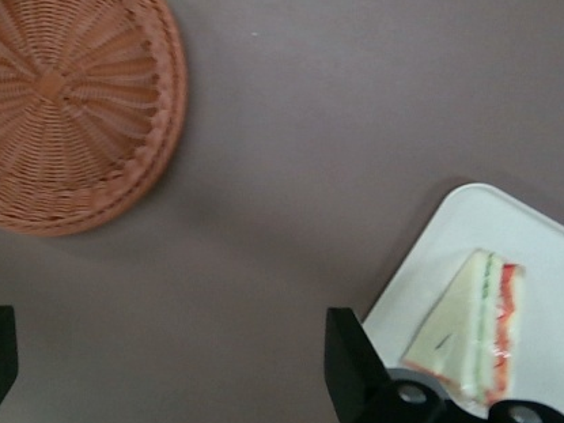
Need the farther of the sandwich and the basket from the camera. the basket
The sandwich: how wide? 78 millimeters
